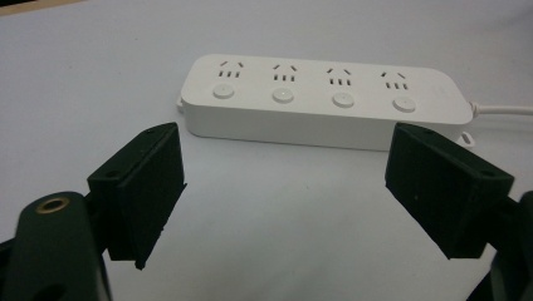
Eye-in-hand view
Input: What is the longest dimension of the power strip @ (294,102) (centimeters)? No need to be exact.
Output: 20 cm
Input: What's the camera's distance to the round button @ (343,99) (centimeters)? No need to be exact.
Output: 19 cm
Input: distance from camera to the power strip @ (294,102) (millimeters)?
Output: 188 mm
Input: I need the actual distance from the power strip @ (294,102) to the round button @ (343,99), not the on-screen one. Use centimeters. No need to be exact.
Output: 3 cm
